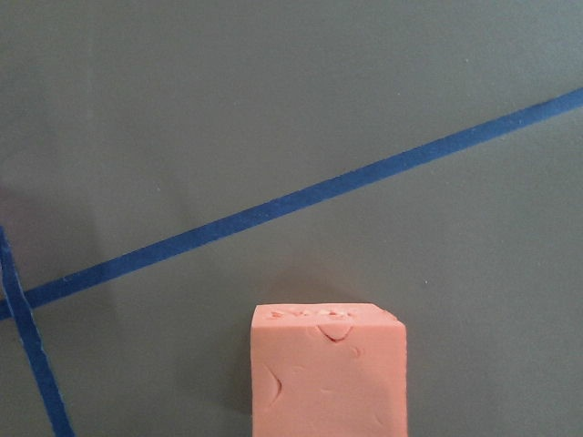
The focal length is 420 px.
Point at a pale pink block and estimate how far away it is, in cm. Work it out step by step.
Location: (329, 361)
Edges: (251, 370), (405, 370)
Apparent span = 405 - 251 = 154 px
Physical span ≈ 6.0 cm
Depth = focal length · physical span / apparent span = 420 · 6.0 / 154 = 16.4 cm
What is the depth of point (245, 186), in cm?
22.5
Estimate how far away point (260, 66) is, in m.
0.23
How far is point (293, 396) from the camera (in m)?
0.16
